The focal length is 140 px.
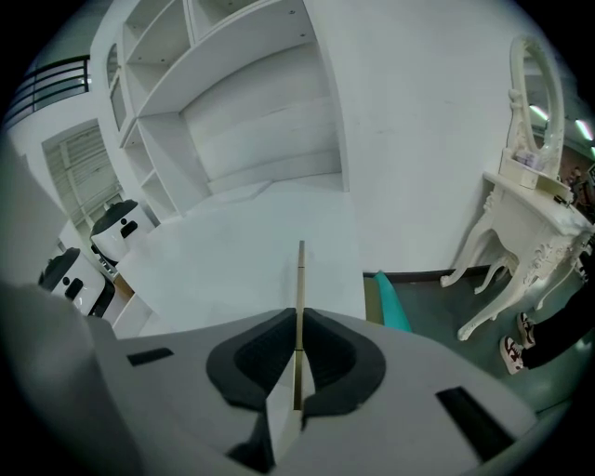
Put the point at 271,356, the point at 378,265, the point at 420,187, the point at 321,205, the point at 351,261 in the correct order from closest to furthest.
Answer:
the point at 271,356 → the point at 351,261 → the point at 321,205 → the point at 420,187 → the point at 378,265

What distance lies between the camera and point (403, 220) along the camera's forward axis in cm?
57.5

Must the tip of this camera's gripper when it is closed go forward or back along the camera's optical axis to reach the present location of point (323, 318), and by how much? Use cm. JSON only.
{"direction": "back", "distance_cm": 1.9}

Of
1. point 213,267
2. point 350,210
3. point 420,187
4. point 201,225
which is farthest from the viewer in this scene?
point 420,187

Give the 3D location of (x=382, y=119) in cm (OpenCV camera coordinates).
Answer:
(28.8, -41.7, 35.6)

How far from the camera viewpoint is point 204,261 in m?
0.227

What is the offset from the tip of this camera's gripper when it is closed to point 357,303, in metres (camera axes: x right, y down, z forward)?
(0.062, 0.008, 0.015)

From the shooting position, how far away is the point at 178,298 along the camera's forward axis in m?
0.166

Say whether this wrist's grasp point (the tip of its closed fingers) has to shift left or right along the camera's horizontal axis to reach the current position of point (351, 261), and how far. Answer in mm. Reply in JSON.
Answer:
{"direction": "right", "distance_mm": 70}

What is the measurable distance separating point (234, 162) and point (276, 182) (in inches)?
9.65

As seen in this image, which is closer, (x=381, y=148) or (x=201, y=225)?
(x=201, y=225)

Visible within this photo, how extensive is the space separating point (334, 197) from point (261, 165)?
1.319 ft

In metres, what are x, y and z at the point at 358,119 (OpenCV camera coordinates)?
(0.204, -0.415, 0.377)

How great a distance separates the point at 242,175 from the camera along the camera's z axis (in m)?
0.596

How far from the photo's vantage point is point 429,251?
2.087 feet

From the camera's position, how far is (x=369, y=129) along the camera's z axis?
1.281 feet

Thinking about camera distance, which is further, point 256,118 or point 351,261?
point 256,118

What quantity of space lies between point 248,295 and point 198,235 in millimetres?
277

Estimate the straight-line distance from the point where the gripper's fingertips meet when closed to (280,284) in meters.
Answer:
0.056

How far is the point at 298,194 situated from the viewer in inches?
14.99

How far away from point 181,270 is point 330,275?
27.2 centimetres

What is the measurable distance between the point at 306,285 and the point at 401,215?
0.641 metres

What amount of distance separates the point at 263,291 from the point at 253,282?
2.3cm

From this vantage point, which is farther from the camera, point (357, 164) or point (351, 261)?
point (357, 164)

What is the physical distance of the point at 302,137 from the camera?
459mm

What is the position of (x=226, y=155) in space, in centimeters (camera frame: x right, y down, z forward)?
(-34.5, -39.6, 56.3)

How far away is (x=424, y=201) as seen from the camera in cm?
49.1
